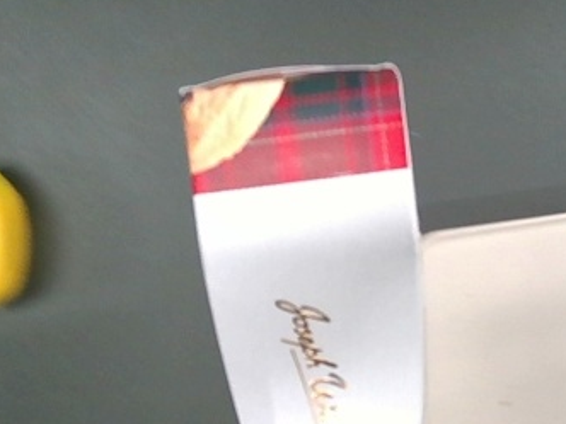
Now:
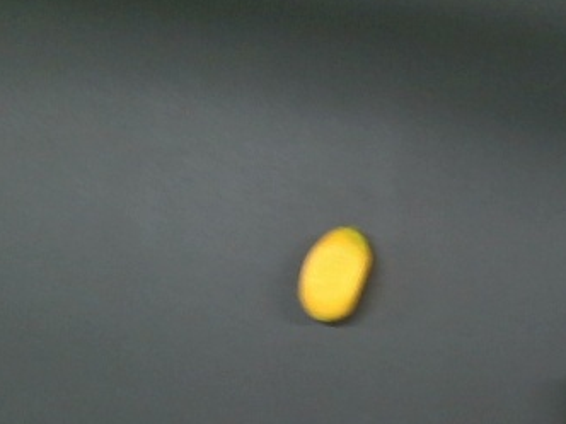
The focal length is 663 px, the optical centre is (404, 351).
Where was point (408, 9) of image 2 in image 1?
out of view
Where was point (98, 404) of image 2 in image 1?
out of view
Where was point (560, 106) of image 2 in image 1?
out of view
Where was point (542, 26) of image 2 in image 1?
out of view
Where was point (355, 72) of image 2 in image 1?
out of view
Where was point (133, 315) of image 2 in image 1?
out of view
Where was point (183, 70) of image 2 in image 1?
out of view
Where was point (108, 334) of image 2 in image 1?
out of view
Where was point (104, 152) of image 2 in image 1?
out of view
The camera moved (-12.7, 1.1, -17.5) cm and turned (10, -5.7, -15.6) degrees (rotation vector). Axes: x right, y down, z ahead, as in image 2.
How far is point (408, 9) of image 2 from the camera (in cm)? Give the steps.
Same point in image 1: out of view, so can't triangulate
Depth by eye ~ 57.9 cm
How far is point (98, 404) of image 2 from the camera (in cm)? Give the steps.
Same point in image 1: out of view, so can't triangulate
Depth by eye ~ 59.4 cm
